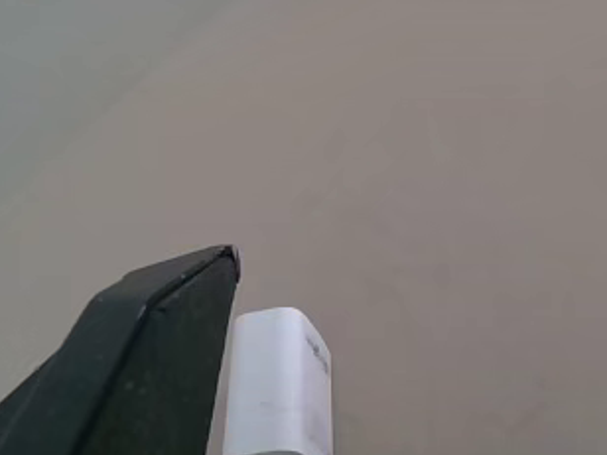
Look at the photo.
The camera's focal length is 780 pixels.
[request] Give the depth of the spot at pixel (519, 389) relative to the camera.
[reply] 0.218 meters
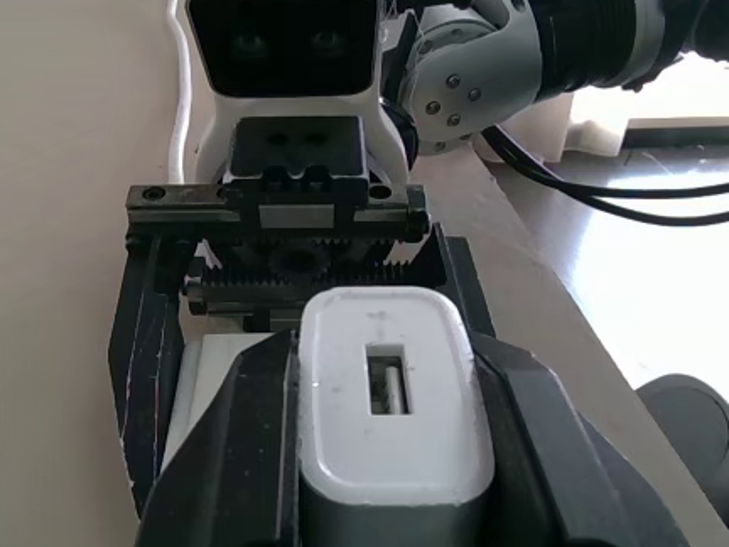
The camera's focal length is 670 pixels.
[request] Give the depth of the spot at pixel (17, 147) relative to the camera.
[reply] 0.307 meters
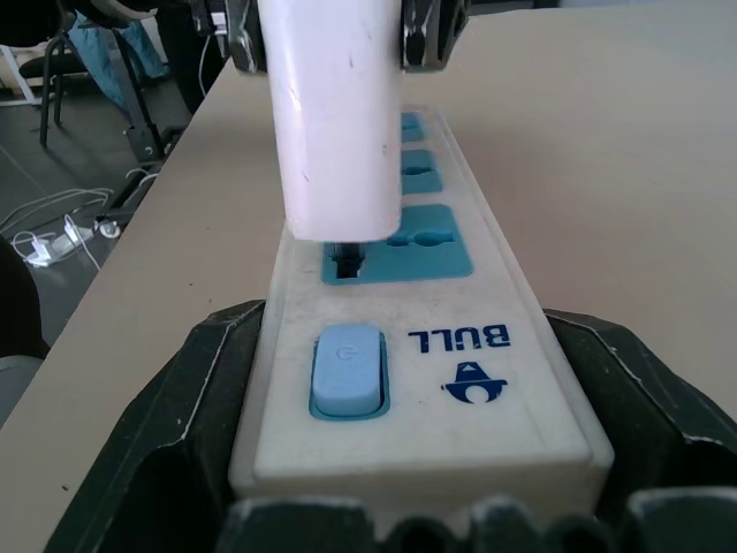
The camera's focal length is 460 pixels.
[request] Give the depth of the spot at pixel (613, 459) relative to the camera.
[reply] 0.063 meters
